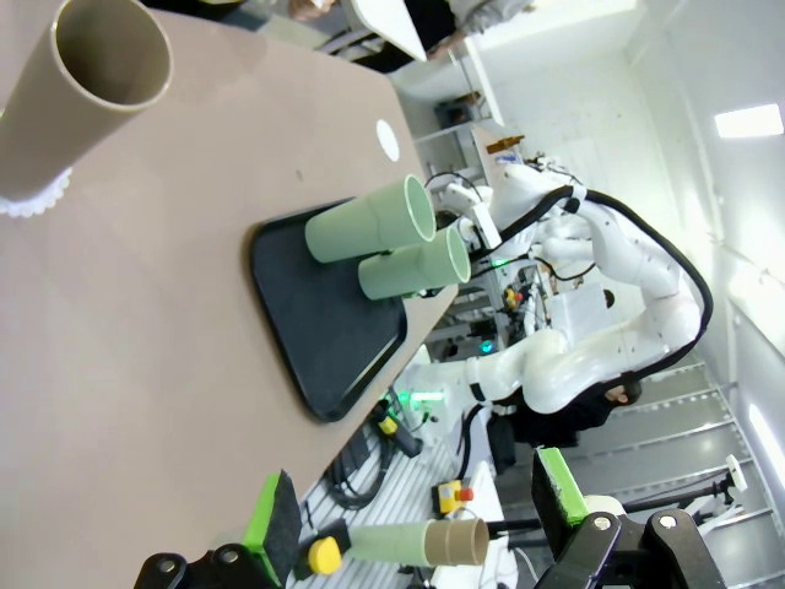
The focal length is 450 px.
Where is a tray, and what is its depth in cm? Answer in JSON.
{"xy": [325, 333], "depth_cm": 59.0}
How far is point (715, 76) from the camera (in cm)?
237.9
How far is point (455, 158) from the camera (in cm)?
417.7
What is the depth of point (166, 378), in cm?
35.4
